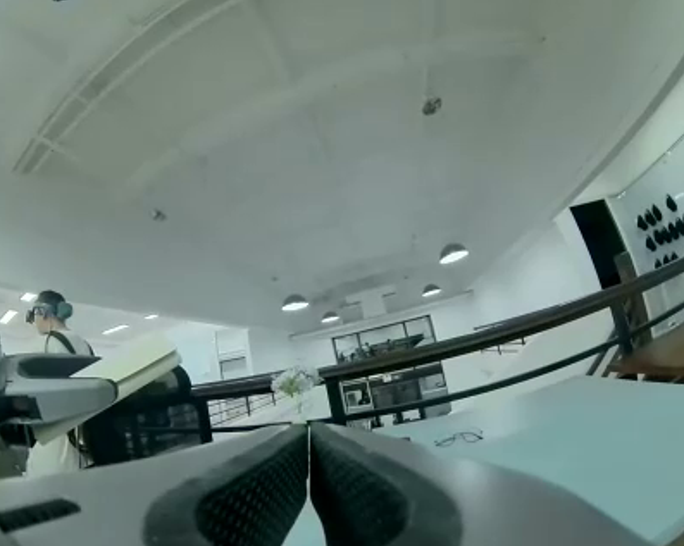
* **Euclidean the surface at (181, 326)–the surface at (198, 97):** 223 inches
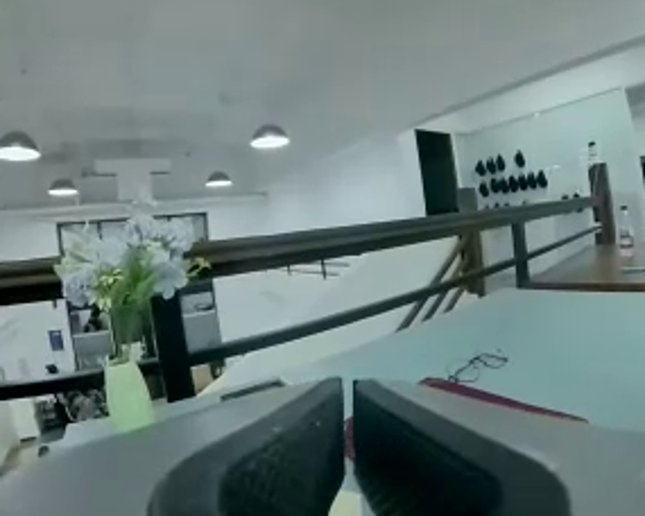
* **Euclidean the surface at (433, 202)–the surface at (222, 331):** 198 inches
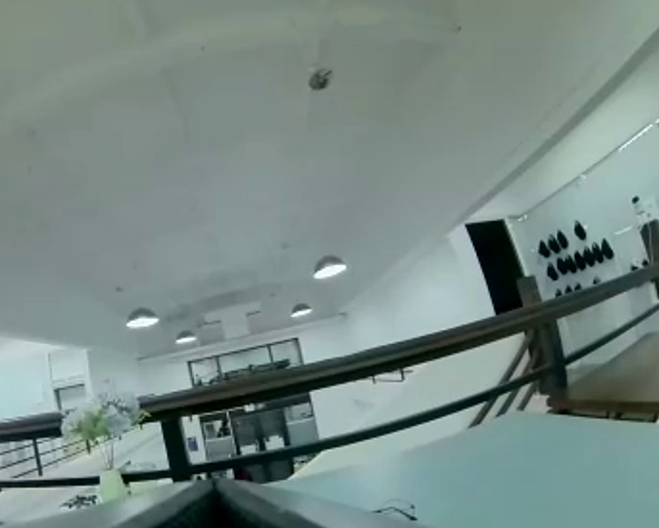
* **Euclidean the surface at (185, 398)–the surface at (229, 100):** 110 inches
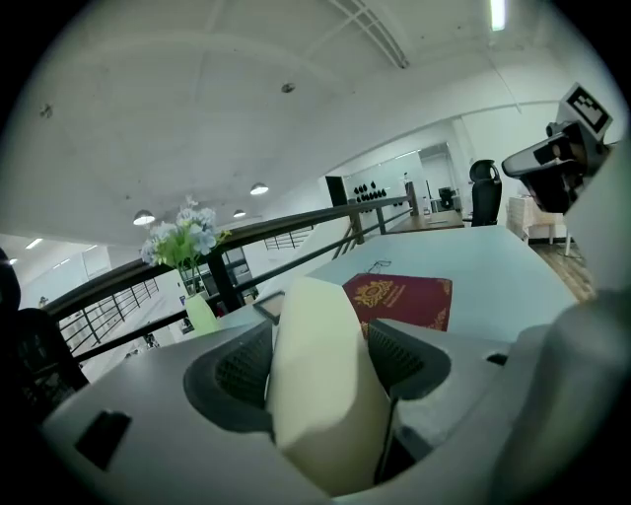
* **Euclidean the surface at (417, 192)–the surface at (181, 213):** 196 inches
